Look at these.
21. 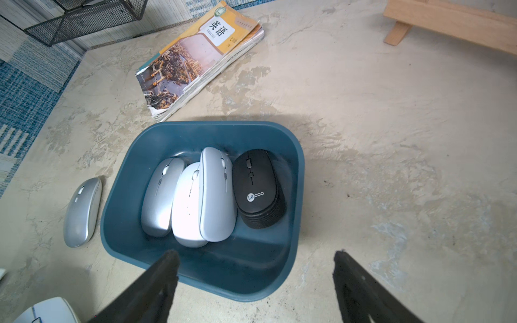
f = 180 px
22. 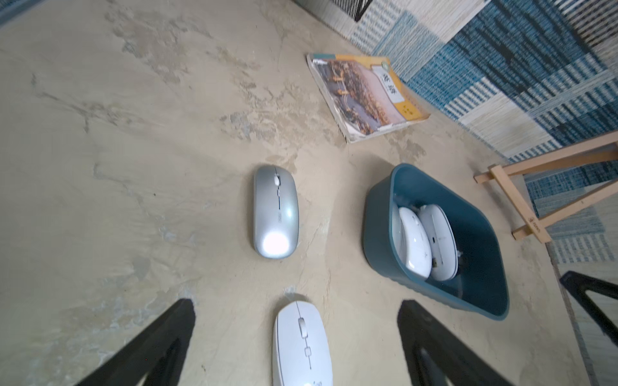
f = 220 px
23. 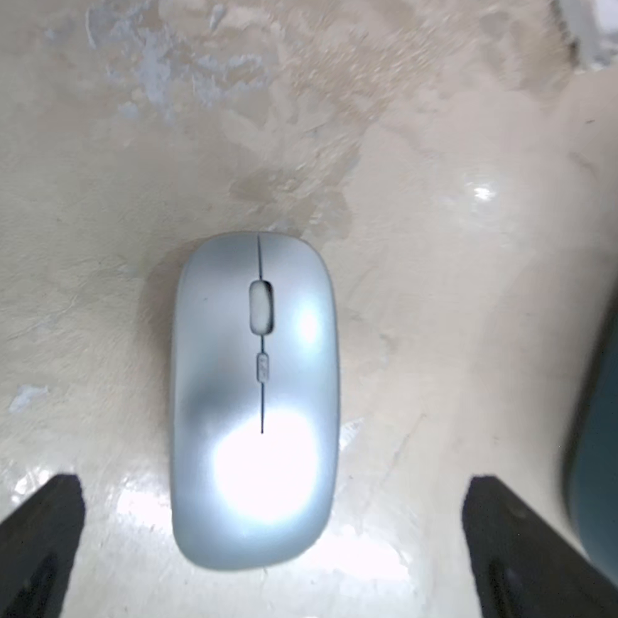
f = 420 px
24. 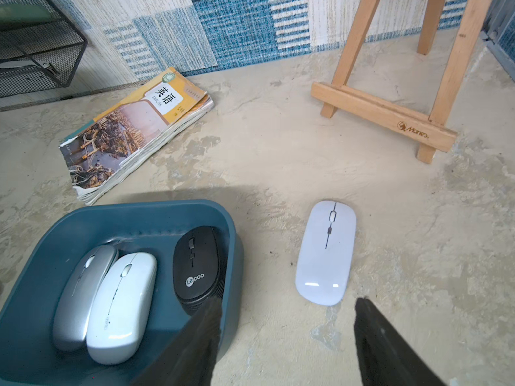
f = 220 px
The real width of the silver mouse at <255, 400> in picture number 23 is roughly 2.1 inches.
